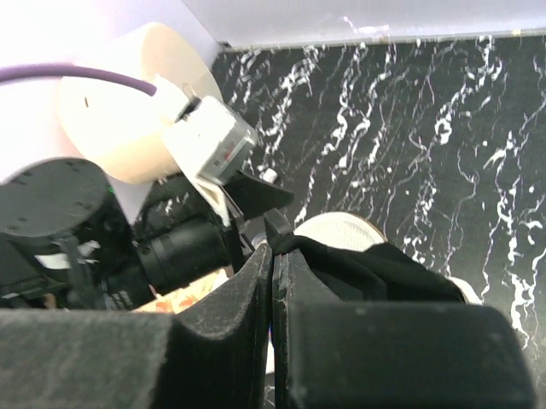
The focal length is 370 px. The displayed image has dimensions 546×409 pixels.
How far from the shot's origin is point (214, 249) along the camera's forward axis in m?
0.27

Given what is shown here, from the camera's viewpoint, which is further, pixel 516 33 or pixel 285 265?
pixel 516 33

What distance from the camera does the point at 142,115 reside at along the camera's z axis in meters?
0.56

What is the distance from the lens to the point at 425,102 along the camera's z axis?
57.3 cm

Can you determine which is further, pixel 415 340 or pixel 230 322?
pixel 230 322

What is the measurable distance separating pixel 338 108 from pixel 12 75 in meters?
0.54

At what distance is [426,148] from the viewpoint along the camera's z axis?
0.54 metres

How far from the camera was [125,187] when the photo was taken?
2.656ft

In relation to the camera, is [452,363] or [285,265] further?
[285,265]

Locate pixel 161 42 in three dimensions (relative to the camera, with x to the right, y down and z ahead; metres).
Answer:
(-0.181, -0.265, 0.615)

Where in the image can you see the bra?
[368,268]

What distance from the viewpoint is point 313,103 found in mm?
687

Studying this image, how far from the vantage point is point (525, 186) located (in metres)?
0.45

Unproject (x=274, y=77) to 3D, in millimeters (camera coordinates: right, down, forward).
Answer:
(4, -262, 770)

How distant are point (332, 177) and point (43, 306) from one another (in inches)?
17.84

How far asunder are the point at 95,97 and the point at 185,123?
0.42 metres

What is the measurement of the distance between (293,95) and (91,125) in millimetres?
359

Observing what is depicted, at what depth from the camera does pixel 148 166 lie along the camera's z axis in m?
0.65
